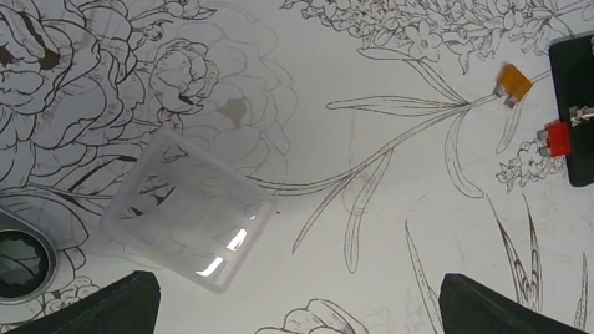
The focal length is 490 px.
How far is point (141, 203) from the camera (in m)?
0.212
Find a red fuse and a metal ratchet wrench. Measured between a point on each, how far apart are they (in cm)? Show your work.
Red fuse: at (556, 140), depth ≈ 28.4 cm
Metal ratchet wrench: at (8, 258), depth ≈ 19.6 cm
Difference in the image plane ≈ 27.5 cm
Depth difference = 28.4 - 19.6 = 8.8 cm
Distance = √(difference in the image plane² + depth difference²) = √(27.5² + 8.8²) = 28.9 cm
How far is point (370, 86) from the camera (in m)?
0.244
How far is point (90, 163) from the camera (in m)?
0.204
